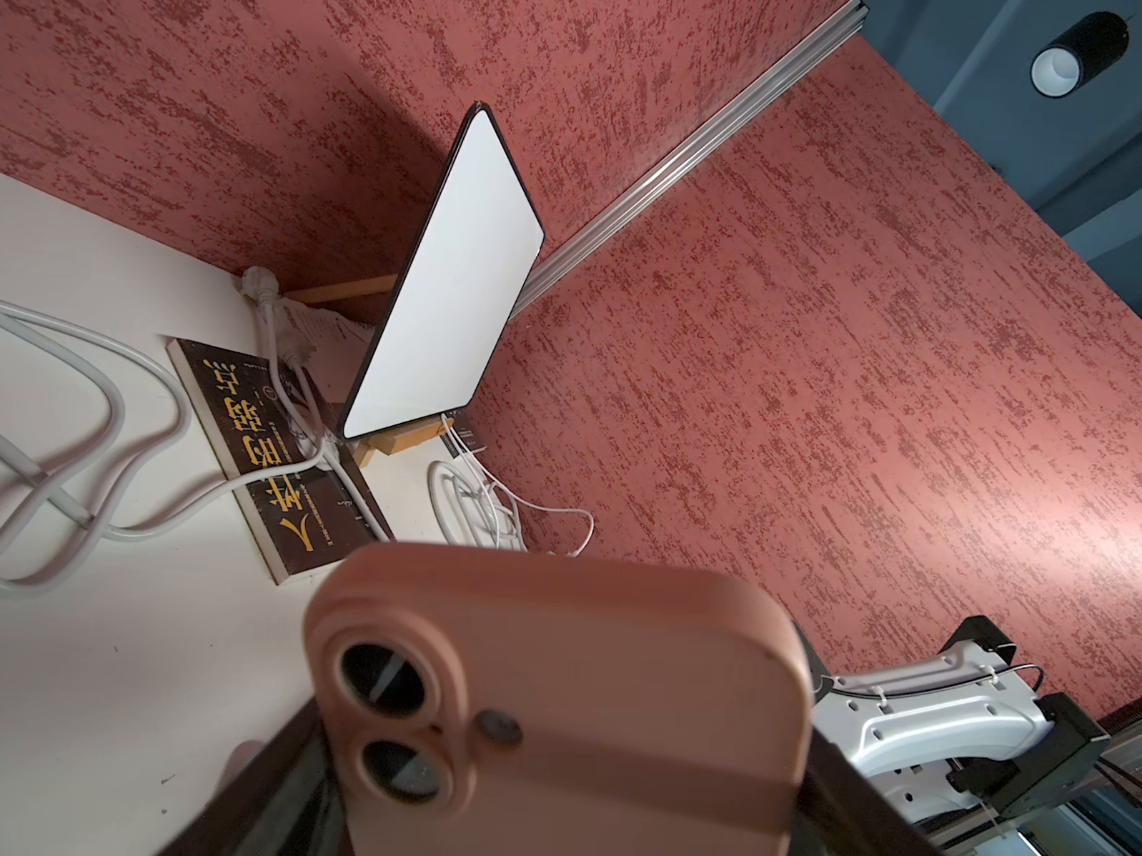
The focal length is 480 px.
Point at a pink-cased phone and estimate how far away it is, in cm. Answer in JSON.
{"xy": [558, 705], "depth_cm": 6.3}
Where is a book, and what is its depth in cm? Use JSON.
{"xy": [305, 521], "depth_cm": 39.3}
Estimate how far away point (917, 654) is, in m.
0.721
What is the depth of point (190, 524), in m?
0.321
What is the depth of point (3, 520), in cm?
23.5
